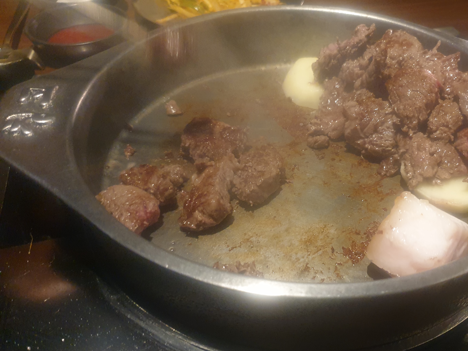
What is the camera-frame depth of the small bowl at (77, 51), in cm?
43.3
